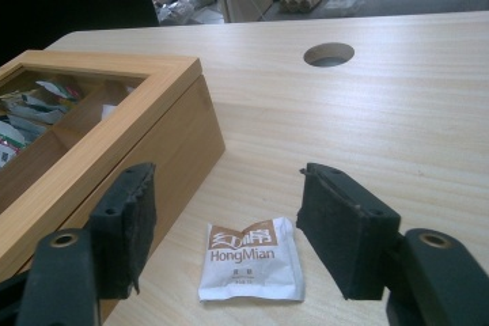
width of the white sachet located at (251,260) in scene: 2.1 in
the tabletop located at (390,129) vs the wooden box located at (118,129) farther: the tabletop
